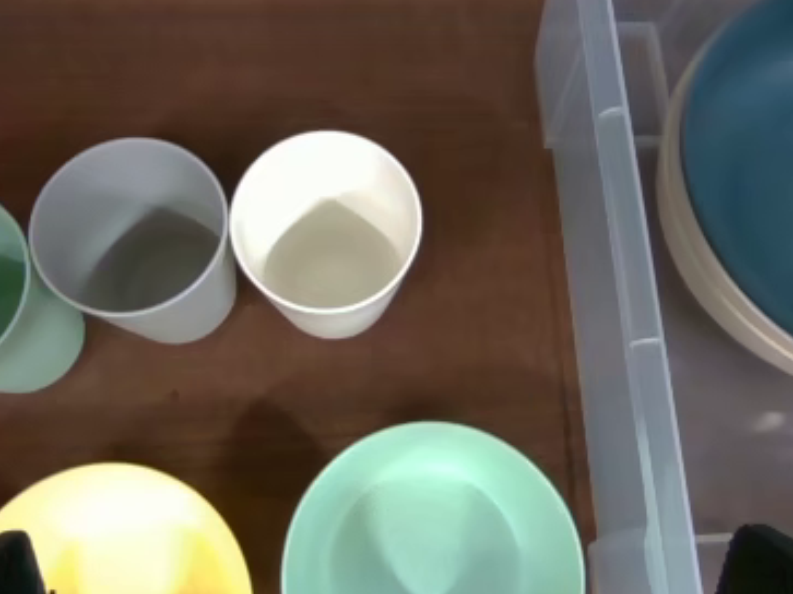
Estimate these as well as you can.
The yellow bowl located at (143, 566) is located 0.263 m from the end effector's fingertips.
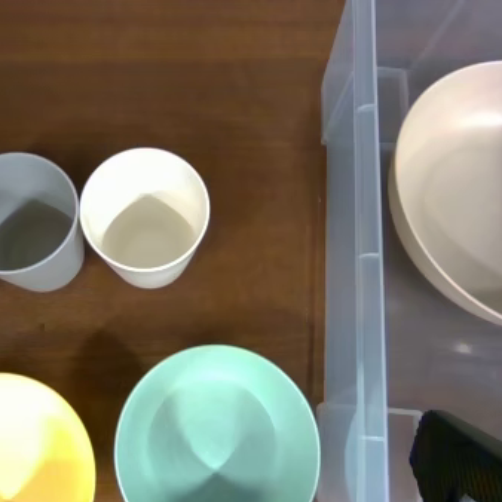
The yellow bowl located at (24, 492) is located 0.265 m from the end effector's fingertips.
